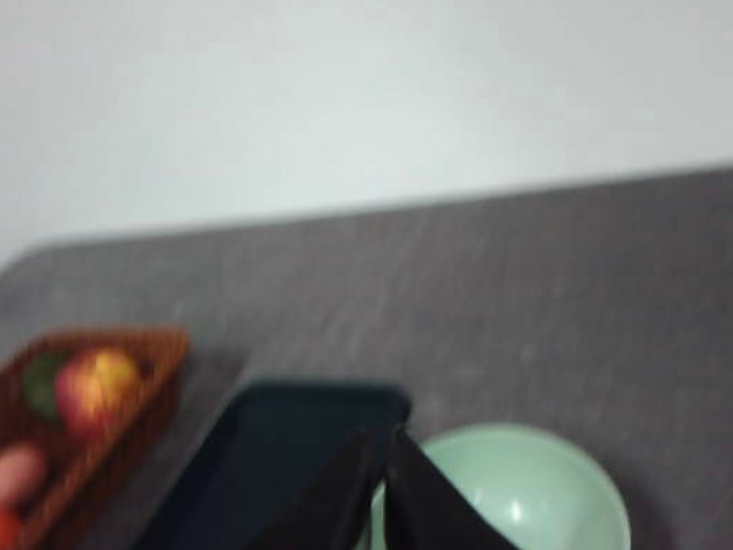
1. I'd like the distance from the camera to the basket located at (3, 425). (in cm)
roughly 56.1 centimetres
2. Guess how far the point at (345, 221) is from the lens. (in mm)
roughly 785 millimetres
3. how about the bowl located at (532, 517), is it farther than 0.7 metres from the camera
nope
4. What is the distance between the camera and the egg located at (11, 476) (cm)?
roughly 47.8 centimetres
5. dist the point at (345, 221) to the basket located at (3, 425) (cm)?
roughly 42.0 centimetres
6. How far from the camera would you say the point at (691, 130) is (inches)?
roughly 24.7 inches
